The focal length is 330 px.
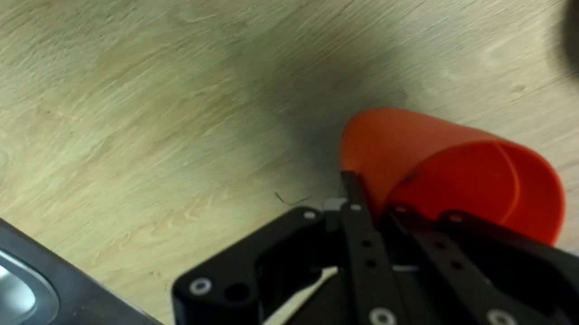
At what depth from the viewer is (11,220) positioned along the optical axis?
379 millimetres

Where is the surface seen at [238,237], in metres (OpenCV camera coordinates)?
(-0.064, 0.090, 0.402)

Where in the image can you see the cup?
[397, 131]

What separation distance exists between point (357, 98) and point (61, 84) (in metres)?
0.262

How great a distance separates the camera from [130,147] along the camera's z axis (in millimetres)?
328

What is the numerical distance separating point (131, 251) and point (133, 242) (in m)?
0.018

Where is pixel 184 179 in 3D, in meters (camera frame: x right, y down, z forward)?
(-0.114, 0.017, 0.352)

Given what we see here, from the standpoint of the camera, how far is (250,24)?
0.873 ft

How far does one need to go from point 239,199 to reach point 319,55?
177mm

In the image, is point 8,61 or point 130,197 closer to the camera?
point 8,61

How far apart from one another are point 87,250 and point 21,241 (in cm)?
7.9

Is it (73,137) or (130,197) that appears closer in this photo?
(73,137)

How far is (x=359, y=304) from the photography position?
7.2 cm

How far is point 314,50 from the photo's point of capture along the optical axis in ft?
0.915

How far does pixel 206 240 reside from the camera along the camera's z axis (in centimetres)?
40.4

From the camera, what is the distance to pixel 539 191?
0.151 meters

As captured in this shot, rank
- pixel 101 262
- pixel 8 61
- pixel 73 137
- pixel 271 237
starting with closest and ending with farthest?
pixel 271 237
pixel 8 61
pixel 73 137
pixel 101 262

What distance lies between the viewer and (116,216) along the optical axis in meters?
0.379
